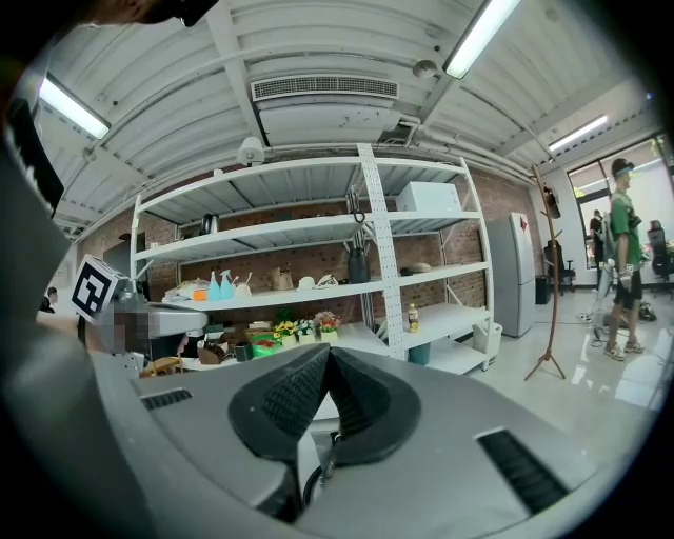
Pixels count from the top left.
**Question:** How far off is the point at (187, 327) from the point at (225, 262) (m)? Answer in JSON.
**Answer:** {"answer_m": 1.6}

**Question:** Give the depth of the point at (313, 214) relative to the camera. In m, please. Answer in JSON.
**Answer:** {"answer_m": 1.5}

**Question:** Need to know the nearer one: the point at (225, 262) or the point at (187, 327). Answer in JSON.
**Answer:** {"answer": "point at (187, 327)"}

